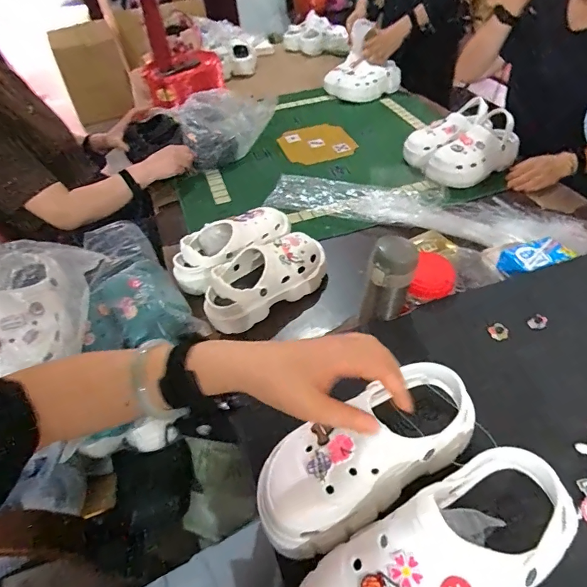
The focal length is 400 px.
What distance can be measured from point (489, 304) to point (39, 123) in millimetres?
1234

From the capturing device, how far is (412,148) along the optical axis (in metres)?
1.072

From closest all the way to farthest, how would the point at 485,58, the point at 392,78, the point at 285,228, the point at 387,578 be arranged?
the point at 387,578 → the point at 285,228 → the point at 485,58 → the point at 392,78

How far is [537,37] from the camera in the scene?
3.580 feet

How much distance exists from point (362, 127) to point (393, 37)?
0.394 metres

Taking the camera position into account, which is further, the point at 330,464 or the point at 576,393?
the point at 576,393

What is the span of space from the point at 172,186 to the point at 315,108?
637 millimetres

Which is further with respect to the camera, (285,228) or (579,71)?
(579,71)

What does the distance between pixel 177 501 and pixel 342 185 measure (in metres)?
0.798

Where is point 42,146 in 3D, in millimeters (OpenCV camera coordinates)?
(-731, -428, 1177)

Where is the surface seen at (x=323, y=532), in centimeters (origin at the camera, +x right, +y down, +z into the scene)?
(2.7, 21.7, 36.7)

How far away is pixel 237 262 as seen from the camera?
2.501 feet

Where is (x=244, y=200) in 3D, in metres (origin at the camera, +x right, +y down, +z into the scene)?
(-0.130, -0.250, 1.086)

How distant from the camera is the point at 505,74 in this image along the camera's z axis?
3.925ft

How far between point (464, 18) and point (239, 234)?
4.712 ft

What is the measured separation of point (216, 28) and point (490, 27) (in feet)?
4.592

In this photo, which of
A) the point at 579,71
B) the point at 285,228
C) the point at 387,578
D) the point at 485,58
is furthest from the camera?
the point at 485,58

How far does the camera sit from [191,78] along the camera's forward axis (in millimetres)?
1394

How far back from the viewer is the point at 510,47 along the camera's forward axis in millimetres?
1139

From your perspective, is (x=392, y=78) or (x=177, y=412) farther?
(x=392, y=78)

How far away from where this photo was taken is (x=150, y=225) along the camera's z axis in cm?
108.4

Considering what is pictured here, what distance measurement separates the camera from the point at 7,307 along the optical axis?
613 mm

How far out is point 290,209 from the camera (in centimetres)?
99.6
